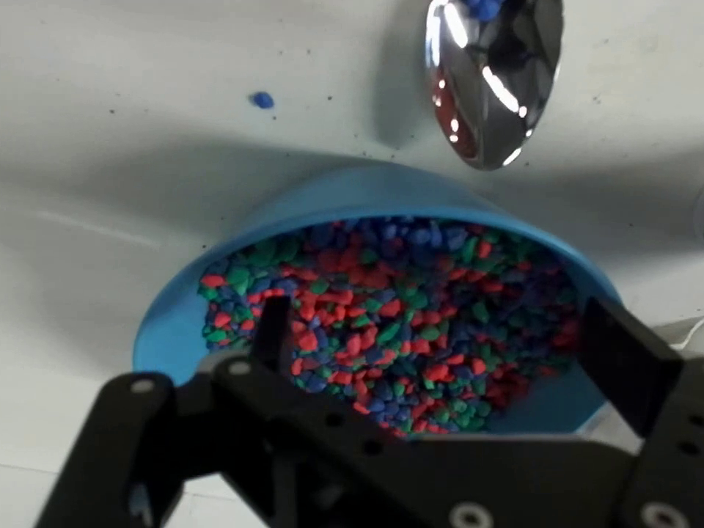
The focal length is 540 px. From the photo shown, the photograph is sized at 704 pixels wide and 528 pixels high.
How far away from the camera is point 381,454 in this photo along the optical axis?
0.083 meters

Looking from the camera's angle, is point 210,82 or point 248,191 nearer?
point 210,82

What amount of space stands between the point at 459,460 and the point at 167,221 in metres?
0.172

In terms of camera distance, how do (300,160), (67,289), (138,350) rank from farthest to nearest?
1. (67,289)
2. (300,160)
3. (138,350)

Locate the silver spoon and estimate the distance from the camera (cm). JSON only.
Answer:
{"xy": [502, 94], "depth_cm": 16.1}

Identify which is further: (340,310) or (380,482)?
(340,310)

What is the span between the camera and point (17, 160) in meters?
0.199

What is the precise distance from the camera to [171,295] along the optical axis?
16.2 centimetres

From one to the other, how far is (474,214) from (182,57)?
4.28 inches

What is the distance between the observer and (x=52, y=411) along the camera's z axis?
1.042ft

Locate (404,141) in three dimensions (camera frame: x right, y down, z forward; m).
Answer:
(0.019, -0.046, 0.201)

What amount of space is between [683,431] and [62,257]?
0.234 meters

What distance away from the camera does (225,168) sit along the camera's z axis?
0.206 m

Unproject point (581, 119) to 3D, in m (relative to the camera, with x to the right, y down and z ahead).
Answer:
(0.083, -0.052, 0.198)

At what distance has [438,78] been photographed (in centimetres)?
16.3

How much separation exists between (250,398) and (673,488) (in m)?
0.070

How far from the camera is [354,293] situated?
20.4 cm

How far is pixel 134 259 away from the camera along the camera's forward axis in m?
0.236
